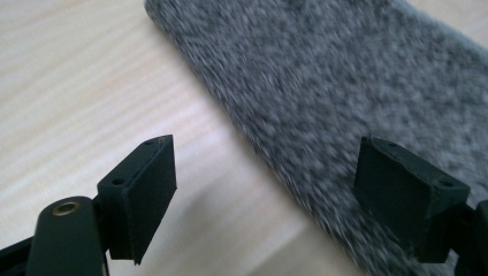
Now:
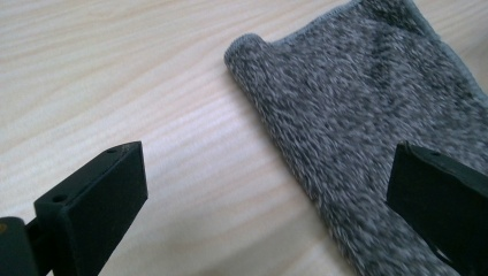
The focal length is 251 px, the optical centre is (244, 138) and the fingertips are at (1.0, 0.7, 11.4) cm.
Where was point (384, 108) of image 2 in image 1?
[300, 26]
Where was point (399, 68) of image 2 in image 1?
out of view
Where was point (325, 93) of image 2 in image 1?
[238, 20]
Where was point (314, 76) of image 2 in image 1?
[228, 7]
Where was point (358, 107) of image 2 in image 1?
[274, 29]
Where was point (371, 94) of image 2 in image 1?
[287, 17]
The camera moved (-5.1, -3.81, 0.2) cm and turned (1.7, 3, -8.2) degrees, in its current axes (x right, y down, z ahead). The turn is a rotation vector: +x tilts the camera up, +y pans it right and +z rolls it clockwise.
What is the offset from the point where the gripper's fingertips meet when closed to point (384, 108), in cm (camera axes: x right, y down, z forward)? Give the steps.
Match in image 1: (300, 26)
Lens distortion: small
With the camera's turn undone = (300, 26) rotated by (-1.7, -3, 8.2) degrees = (300, 44)
Shift in x = 300 − 384 = -84 px
Pixels from centre = 300 − 244 = 56 px
Depth = (focal length × move right − pixels from centre × move ahead) ÷ shift = (251 × (-5.1) − 56 × 0.2) ÷ (-84) = (-1280.1 − 11.2) ÷ (-84) = -1291.3 ÷ (-84) = 15.4 cm
Right of the camera = (x − centre x) × depth ÷ focal length = (384 − 244) × 15.4 ÷ 251 = 8.6 cm
Down from the camera = (y − centre y) × depth ÷ focal length = (108 − 138) × 15.4 ÷ 251 = -1.8 cm
Offset = (right, down, depth) − fingertips = (8.6, -1.8, 15.4) − (1.0, 0.7, 11.4) = (7.6, -2.5, 4.0) cm
Between the fingers? no
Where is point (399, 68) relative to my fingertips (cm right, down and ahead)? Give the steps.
Match in image 1: out of view, so can't triangulate
Estimated depth ≈ 15.6 cm
Right of the camera ≈ 9.8 cm
Down from the camera ≈ -4.4 cm
Offset = (right, down, depth) − fingertips = (9.8, -4.4, 15.6) − (1.0, 0.7, 11.4) = (8.8, -5.1, 4.2) cm
Between the fingers? no
